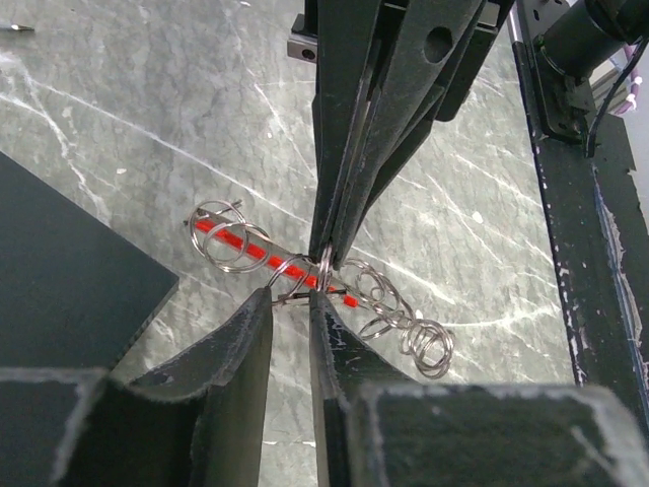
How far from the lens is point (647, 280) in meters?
0.401

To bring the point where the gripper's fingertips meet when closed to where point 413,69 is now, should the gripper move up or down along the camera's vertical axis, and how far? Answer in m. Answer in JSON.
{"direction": "up", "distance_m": 0.070}

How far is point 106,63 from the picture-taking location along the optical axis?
11.96 inches

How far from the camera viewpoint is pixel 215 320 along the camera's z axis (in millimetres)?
267

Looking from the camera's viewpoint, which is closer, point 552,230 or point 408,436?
point 408,436

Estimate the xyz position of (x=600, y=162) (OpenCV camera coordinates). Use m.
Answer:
(0.273, -0.080, 0.439)

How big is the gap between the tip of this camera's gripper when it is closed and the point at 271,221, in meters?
0.159

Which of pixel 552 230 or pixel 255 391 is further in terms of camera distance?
pixel 552 230

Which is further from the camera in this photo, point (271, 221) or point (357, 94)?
point (271, 221)

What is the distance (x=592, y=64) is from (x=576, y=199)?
0.461 feet

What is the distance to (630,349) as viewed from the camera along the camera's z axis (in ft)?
1.210

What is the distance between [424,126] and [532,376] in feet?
0.775

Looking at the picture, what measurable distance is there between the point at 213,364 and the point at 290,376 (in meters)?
0.197

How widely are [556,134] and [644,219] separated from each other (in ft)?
0.394

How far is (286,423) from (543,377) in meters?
0.201

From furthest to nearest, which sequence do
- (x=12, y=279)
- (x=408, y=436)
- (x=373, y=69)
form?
(x=12, y=279), (x=373, y=69), (x=408, y=436)

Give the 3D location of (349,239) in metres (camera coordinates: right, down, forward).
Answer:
(0.008, -0.001, 0.154)

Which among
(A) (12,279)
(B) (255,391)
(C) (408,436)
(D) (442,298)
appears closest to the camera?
(C) (408,436)

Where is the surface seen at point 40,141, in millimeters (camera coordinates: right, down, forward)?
(-180, -65, 269)

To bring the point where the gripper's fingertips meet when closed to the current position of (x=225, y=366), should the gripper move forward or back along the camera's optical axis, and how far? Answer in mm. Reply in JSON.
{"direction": "back", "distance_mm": 67}

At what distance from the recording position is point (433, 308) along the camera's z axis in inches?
12.66

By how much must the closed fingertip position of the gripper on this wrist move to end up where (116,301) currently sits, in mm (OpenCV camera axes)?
(-100, 13, 81)

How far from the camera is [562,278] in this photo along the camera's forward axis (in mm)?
373

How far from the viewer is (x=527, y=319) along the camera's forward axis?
0.347 meters

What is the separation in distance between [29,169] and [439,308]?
28.8 centimetres

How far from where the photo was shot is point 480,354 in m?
0.322

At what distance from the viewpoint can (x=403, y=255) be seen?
32.9 cm
